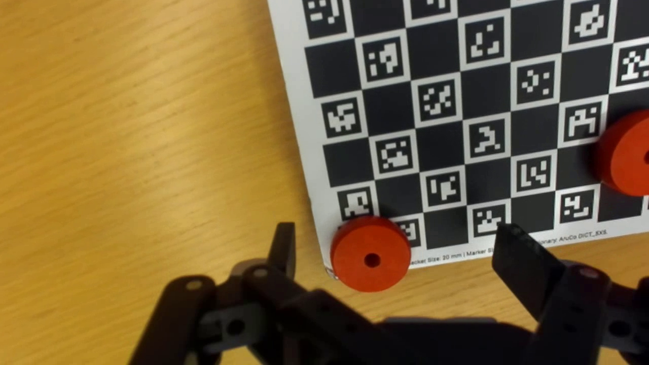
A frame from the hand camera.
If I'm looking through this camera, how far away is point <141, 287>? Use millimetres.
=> 192 mm
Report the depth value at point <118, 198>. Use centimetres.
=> 17.8 cm
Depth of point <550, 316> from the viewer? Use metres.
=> 0.089 m
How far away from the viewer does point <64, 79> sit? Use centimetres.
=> 16.3 cm
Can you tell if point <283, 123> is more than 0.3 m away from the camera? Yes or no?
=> no
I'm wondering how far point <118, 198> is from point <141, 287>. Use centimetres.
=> 4.8 cm
